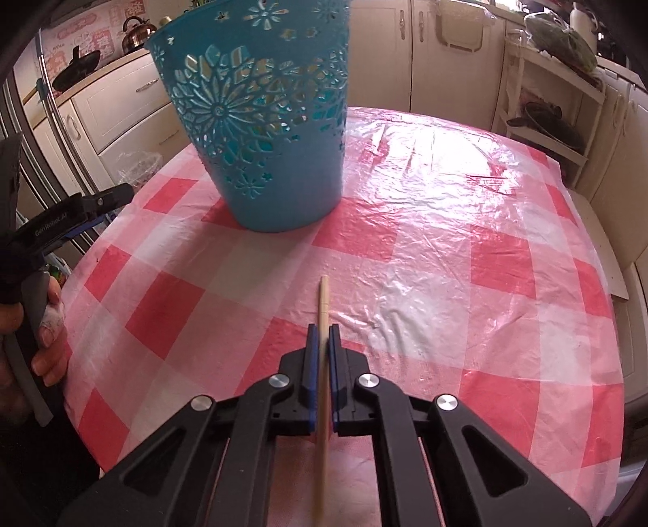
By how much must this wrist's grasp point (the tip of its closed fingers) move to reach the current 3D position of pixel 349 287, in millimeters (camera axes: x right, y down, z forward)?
(14, -27, 19)

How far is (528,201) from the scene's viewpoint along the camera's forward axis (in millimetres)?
175

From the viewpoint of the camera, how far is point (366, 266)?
15.5 cm

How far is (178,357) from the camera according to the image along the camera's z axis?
0.420 feet

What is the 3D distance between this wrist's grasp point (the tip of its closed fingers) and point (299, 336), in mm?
15

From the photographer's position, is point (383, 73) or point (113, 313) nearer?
point (113, 313)

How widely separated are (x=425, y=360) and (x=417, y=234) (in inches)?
3.51

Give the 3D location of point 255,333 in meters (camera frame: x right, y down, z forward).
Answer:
(-0.039, 0.035, 0.135)

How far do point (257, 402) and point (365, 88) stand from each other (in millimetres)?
1181

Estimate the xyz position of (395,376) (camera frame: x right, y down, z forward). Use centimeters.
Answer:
(3.6, 5.2, 11.3)

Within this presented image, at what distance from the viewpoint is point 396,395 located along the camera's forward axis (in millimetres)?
69

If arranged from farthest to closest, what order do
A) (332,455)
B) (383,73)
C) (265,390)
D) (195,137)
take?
(383,73) → (195,137) → (332,455) → (265,390)

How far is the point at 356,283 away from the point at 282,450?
0.10m

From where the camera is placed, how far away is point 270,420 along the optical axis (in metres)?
0.06

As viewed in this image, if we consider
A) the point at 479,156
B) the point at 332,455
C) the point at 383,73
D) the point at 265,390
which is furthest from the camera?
the point at 383,73

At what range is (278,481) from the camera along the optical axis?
8.6 centimetres

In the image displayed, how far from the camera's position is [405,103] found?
85.7 cm

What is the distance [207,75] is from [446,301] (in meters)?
0.18

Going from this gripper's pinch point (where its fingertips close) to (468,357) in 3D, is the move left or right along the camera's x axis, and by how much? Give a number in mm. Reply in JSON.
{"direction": "right", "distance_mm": 77}

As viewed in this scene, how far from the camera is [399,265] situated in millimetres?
153

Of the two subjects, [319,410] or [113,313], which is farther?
[113,313]

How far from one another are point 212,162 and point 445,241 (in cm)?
16.4

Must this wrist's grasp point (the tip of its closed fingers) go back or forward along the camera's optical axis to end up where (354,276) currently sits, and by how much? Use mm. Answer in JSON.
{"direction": "forward", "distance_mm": 23}

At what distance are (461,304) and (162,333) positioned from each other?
0.19 meters

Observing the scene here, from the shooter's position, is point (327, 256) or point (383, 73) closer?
point (327, 256)

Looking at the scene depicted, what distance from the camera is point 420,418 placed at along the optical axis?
64 mm

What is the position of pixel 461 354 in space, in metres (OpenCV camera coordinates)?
(0.074, 0.044, 0.114)
